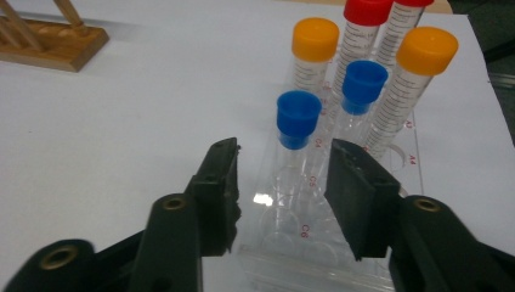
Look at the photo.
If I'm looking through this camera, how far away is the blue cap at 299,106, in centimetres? 10.0
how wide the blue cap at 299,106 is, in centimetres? 1.4
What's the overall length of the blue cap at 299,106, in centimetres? 2.3
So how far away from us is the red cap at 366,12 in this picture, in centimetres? 12.0
